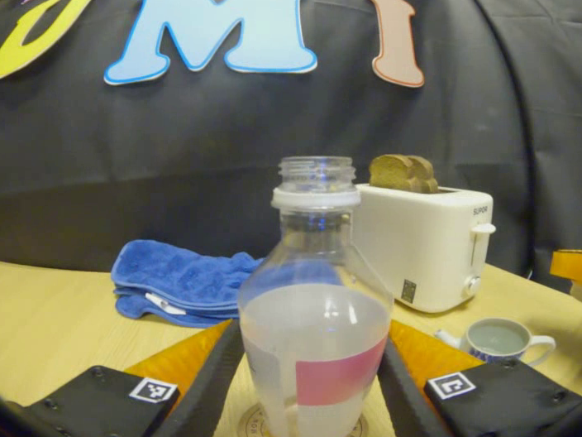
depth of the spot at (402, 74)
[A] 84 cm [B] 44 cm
[B] 44 cm
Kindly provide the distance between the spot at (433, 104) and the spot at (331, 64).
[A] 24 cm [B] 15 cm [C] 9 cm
[A] 24 cm
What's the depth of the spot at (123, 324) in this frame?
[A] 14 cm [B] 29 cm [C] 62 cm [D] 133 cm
[B] 29 cm
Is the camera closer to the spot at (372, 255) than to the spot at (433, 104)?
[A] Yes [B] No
[A] Yes
